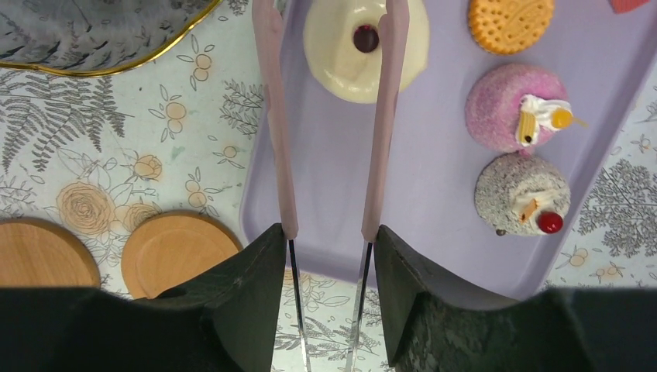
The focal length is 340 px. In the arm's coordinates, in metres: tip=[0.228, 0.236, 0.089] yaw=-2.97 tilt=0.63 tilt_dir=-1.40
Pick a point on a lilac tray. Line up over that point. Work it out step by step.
Lilac tray: pixel (596, 46)
Where the gripper would land: (330, 187)
Offset right in the image ≈ 0.167 m
Offset up in the image ≈ 0.090 m
Image right, in the arm's axes = (cos(yaw), sin(yaw)) = (cos(-2.97), sin(-2.97)) = (-0.985, -0.171)
Image up, in the arm's axes = (-sin(yaw), cos(yaw)) = (0.171, -0.985)
Move = offset right × image right + offset up × image up = 0.167 × (-0.985, -0.171) + 0.090 × (0.171, -0.985) = (-0.149, -0.117) m
Target = tip + move = (0.228, 0.236) + (-0.149, -0.117) = (0.079, 0.119) m
Length of the move = √((-0.149)² + (-0.117)²) = 0.189 m
Lined up to begin with (within 0.02 m)? 0.189 ≥ 0.02, so no
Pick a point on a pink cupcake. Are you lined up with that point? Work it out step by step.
Pink cupcake: pixel (518, 88)
Where the gripper would land: (330, 187)
Offset right in the image ≈ 0.106 m
Offset up in the image ≈ 0.064 m
Image right, in the arm's axes = (cos(yaw), sin(yaw)) = (cos(-2.97), sin(-2.97)) = (-0.985, -0.171)
Image up, in the arm's axes = (-sin(yaw), cos(yaw)) = (0.171, -0.985)
Move = offset right × image right + offset up × image up = 0.106 × (-0.985, -0.171) + 0.064 × (0.171, -0.985) = (-0.093, -0.081) m
Target = tip + move = (0.228, 0.236) + (-0.093, -0.081) = (0.135, 0.155) m
Length of the move = √((-0.093)² + (-0.081)²) = 0.123 m
Lined up (within 0.02 m)? 0.123 ≥ 0.02, so no
